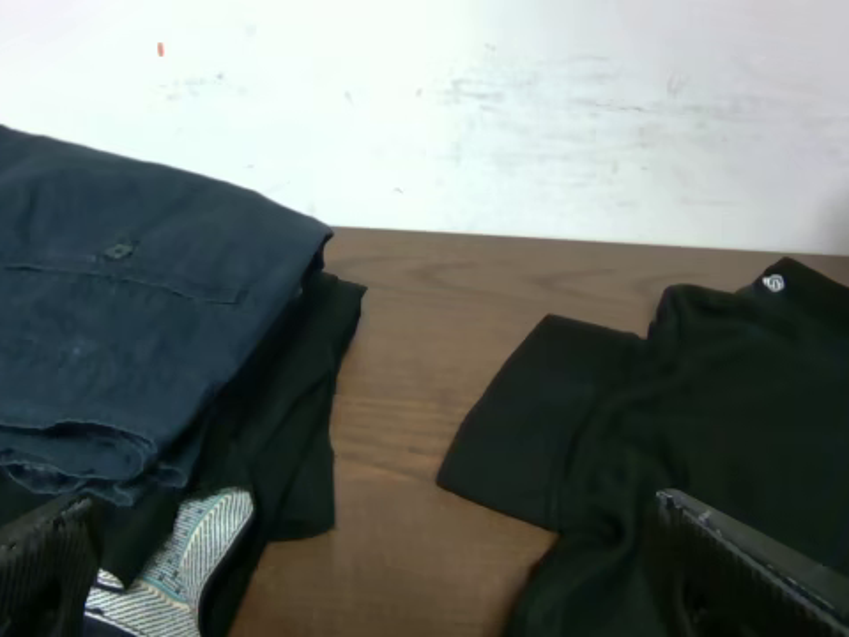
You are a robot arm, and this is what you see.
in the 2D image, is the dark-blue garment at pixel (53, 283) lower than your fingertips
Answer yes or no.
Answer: No
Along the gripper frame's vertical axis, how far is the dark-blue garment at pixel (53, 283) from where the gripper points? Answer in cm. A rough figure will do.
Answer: Down 3 centimeters
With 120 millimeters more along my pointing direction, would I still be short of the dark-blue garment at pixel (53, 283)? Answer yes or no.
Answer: Yes
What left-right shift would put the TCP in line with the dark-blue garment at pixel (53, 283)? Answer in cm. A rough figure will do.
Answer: Left 15 centimeters
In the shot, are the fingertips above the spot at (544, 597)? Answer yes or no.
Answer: Yes
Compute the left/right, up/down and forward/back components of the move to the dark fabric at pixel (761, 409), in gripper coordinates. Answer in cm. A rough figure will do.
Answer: Right 26 centimeters, down 15 centimeters, forward 24 centimeters
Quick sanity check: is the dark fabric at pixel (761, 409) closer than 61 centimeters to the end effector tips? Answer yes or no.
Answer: Yes
